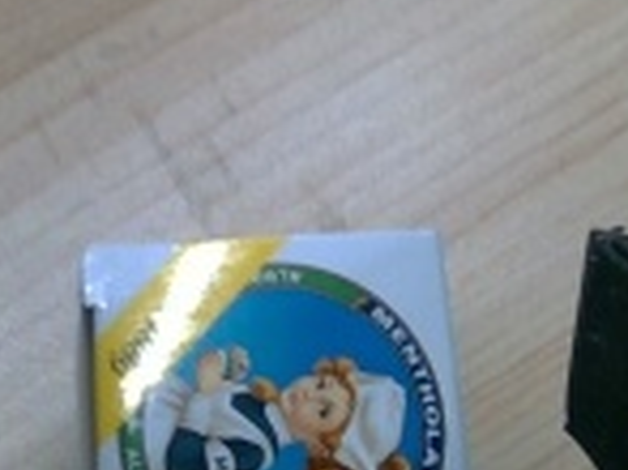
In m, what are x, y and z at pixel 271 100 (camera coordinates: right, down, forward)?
(-0.009, -0.026, 0.182)

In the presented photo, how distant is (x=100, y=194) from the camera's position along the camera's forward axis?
0.570 feet

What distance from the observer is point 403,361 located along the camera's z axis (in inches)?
4.19

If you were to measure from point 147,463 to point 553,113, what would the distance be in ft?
0.391

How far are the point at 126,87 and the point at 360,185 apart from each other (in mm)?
50

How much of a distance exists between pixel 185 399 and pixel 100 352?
11 mm

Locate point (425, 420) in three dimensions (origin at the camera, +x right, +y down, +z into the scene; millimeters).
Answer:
(12, 21, 105)

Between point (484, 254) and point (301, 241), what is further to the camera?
point (484, 254)

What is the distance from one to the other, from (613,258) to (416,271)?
2.1 centimetres

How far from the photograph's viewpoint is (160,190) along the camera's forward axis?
0.175 m

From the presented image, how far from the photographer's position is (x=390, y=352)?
106 mm

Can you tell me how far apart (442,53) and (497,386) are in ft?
0.215

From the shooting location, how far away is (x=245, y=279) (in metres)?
0.106

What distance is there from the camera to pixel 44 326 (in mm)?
166

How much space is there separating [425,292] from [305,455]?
0.023 m

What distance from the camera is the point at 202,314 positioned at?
0.344 feet

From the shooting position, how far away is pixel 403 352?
10.7 centimetres

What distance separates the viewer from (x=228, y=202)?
17.6 cm

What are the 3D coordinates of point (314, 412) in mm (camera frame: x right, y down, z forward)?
(0, 20, 103)

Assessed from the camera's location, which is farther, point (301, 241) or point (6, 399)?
point (6, 399)
